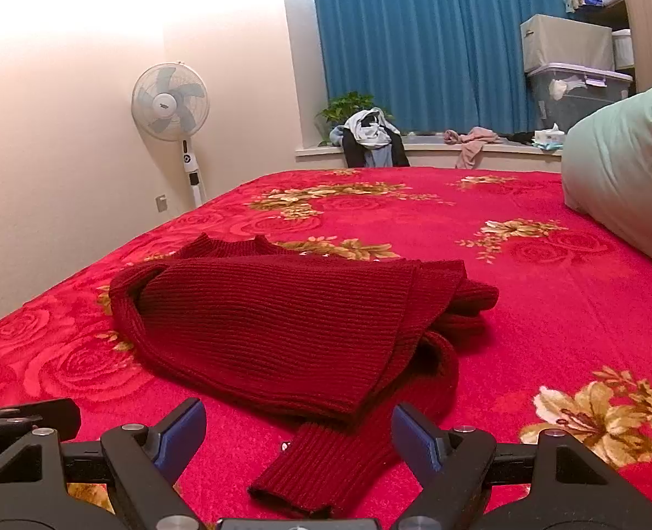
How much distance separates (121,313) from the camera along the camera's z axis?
1.567ft

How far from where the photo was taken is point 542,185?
1.23 meters

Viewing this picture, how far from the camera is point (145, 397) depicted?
36.9 cm

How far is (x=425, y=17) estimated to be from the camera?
2.29 m

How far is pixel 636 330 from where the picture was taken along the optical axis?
414mm

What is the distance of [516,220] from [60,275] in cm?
175.0

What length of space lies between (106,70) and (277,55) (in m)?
0.90

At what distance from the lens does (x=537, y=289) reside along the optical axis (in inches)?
21.30

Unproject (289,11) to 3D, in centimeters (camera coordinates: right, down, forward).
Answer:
(-17.7, -144.1, 200.8)

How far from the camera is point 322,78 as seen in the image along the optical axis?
8.341 feet

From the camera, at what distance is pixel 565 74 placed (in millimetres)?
1714

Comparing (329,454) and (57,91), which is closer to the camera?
(329,454)

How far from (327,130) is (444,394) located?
87.77 inches

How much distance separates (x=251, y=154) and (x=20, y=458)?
2.31 metres

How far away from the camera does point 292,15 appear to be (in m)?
2.05

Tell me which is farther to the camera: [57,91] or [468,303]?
[57,91]

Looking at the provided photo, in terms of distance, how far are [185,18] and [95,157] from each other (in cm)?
102.8

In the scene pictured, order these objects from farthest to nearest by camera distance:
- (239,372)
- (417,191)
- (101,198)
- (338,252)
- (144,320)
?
(101,198)
(417,191)
(338,252)
(144,320)
(239,372)

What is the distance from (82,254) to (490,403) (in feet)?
6.14

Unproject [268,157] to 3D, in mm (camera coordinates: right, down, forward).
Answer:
(-314, -606, 2239)

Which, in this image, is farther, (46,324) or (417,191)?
(417,191)

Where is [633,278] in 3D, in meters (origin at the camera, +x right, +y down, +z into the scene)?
(0.526, 0.007, 0.560)

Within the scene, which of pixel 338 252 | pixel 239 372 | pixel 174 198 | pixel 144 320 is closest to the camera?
pixel 239 372
